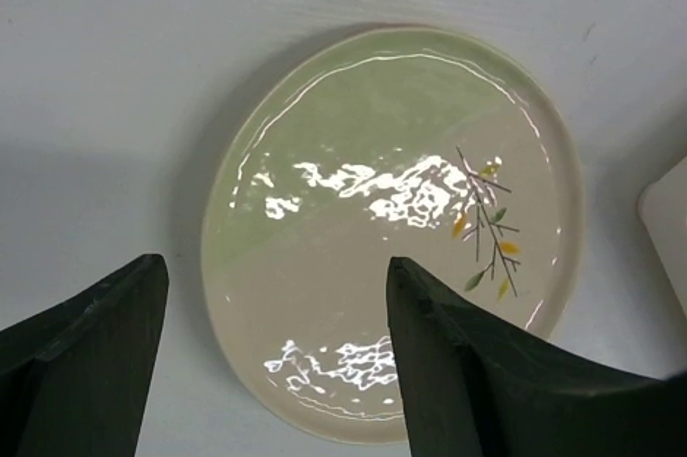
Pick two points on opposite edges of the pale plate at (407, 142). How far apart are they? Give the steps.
True span: about 20.5 cm
Edge pixels: (223, 345), (552, 107)
Apparent span = sqrt((552 - 223)^2 + (345 - 107)^2) = 406 px
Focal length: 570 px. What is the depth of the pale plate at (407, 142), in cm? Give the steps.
Depth = focal length * true span / apparent span = 570 * 20.5 / 406 = 28.8 cm
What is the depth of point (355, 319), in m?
0.28
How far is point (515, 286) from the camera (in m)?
0.31
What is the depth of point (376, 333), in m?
0.29
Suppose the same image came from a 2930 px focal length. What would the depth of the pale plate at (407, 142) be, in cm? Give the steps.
Depth = focal length * true span / apparent span = 2930 * 20.5 / 406 = 147.9 cm
